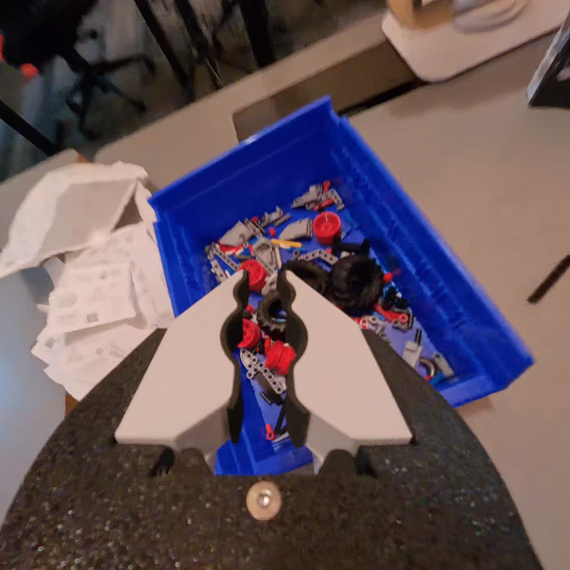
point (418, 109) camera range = 391mm.
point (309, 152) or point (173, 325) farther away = Point (309, 152).
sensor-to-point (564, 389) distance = 247mm.
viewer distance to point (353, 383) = 77mm.
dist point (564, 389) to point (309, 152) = 322mm.
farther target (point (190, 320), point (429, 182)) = Point (429, 182).
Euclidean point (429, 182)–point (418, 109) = 113mm.
